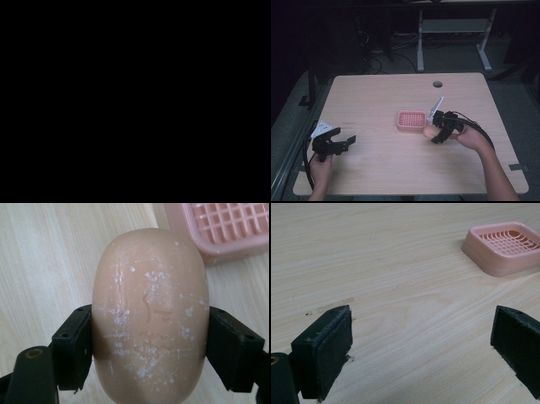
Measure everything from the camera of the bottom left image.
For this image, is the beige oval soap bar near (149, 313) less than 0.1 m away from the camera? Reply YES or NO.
YES.
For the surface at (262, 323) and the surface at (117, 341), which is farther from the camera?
The surface at (262, 323).
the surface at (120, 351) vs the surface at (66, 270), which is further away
The surface at (66, 270).
